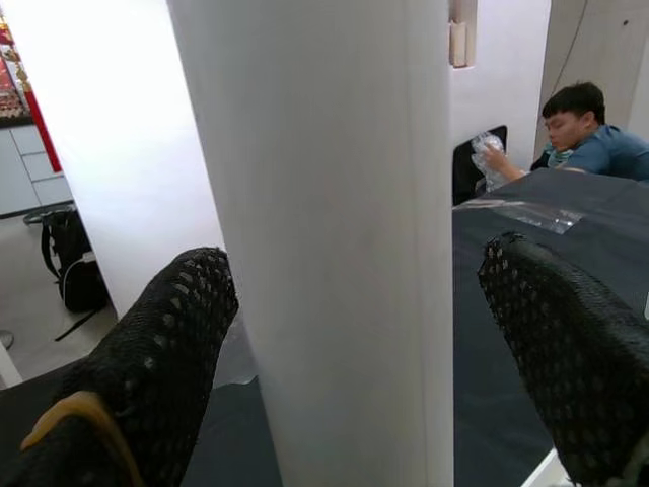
depth of point (257, 335)
In mm, please. Reply in plain English. Point (257, 335) sits 64 mm from the camera.
Give me the range from the camera to point (79, 424). In mm, please. Reply in plain English. In this image, the depth of point (79, 424) is roughly 50 mm.
Next, the distance between point (237, 170) and point (257, 335). In mm, please. Reply in plain English. Measured point to point, point (237, 170) and point (257, 335) are 26 mm apart.
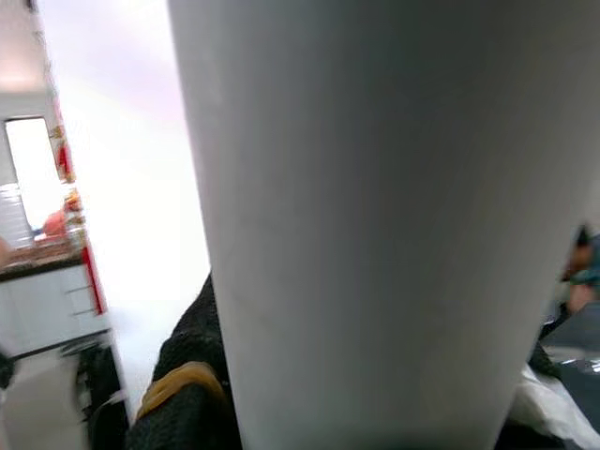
depth of point (231, 41)
In mm, please. Reply in plain English. Point (231, 41) sits 46 mm from the camera.
Give me the range from the camera to point (319, 248). In mm, please. Reply in plain English. In this image, the depth of point (319, 248) is roughly 51 mm.
Next, the distance between point (463, 383) and point (444, 58). In mm, please. Reply in plain English. Measured point to point, point (463, 383) and point (444, 58) are 49 mm apart.
